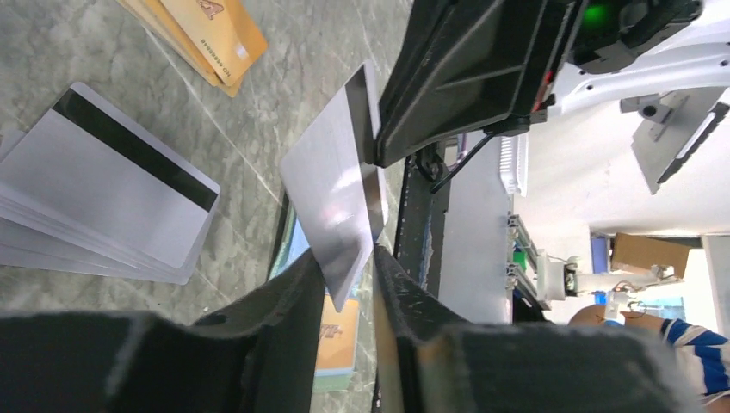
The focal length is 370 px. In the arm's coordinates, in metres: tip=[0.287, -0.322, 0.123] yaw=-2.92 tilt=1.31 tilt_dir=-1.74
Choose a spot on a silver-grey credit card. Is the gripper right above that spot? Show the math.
Silver-grey credit card: pixel (331, 194)
Spot straight below the gripper: (348, 252)
Error right in the picture ≈ -0.027 m
Error up in the picture ≈ 0.016 m
Picture right, in the arm's axes = (cos(yaw), sin(yaw)) = (cos(-2.92), sin(-2.92)) = (-0.976, -0.220)
Picture up, in the arm's axes = (-sin(yaw), cos(yaw)) = (0.220, -0.976)
Move = error right · picture right + error up · picture up = -0.027 · (-0.976, -0.220) + 0.016 · (0.220, -0.976) = (0.030, -0.010) m
Goal = tip + move = (0.287, -0.322) + (0.030, -0.010) = (0.317, -0.332) m
Length of the move = √(0.030² + (-0.010)²) = 0.032 m
Lined up (within 0.02 m)? 0.032 ≥ 0.02, so no
